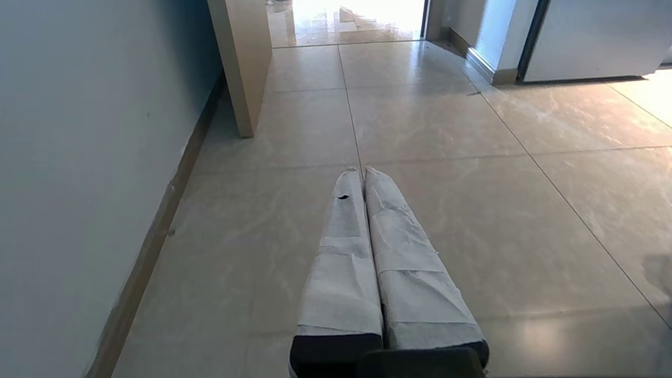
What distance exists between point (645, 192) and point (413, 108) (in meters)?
0.87

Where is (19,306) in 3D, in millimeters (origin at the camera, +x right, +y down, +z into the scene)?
(-499, 185, 546)

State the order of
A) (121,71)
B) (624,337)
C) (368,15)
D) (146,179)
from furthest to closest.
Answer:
(368,15) → (146,179) → (121,71) → (624,337)

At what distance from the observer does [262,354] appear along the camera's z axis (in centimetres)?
76.7

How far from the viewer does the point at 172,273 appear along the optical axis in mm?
937

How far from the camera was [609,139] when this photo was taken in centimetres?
137.5

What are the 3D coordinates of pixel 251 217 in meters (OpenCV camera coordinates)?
(-0.261, 0.087, 1.093)

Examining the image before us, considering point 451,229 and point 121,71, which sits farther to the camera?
point 451,229

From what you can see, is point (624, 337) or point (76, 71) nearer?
point (76, 71)

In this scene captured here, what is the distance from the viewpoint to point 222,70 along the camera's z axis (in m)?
1.83

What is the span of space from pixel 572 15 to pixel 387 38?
3.426ft

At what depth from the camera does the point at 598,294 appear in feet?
2.84

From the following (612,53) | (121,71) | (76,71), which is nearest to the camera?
(76,71)

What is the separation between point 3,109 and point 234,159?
0.79m

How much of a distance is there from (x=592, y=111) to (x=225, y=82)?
1699 mm

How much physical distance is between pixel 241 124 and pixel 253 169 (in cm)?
22.2

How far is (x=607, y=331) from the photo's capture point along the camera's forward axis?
2.603 feet

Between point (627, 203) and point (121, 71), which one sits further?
point (627, 203)

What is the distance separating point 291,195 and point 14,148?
719 mm

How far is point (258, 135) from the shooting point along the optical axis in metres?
1.46

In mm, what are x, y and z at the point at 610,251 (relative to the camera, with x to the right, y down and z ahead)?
(737, 168, 965)

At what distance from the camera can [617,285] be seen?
0.88 meters

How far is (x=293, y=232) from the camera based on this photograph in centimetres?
104.1
